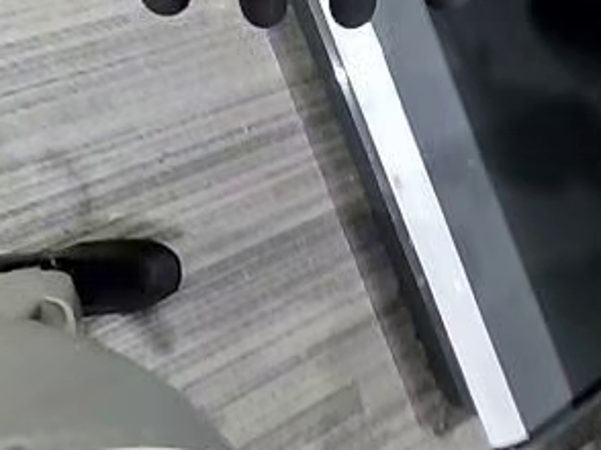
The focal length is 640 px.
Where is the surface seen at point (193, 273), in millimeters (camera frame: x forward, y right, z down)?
(604, -97, 42)

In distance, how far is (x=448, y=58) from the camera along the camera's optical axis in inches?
20.43

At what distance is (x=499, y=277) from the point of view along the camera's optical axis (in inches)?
21.53

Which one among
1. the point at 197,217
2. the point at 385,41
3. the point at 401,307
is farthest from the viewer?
the point at 401,307

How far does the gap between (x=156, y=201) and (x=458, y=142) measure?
0.274 metres

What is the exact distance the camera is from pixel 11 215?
0.555m

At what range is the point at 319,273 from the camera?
0.646 meters

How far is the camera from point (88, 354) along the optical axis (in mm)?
175

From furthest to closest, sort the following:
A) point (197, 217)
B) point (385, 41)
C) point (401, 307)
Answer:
point (401, 307)
point (197, 217)
point (385, 41)

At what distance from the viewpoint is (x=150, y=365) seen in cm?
59.9

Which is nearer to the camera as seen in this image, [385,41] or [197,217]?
[385,41]

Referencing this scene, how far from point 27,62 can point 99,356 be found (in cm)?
44.7

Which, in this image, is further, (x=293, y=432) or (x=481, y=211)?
(x=293, y=432)

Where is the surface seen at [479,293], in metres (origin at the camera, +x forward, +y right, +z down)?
(0.546, 0.153, 0.058)

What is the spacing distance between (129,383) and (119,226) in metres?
0.440

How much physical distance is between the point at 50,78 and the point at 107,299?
0.193 meters

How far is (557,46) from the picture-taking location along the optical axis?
6.3 centimetres

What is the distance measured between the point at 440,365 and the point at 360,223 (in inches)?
7.18

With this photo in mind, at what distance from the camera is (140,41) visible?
57.3cm

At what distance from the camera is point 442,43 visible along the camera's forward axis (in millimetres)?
516

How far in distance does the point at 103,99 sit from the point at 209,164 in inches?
4.27

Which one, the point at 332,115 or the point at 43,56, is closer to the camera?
the point at 43,56

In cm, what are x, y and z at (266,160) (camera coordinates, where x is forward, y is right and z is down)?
(61.9, -3.2, -6.3)
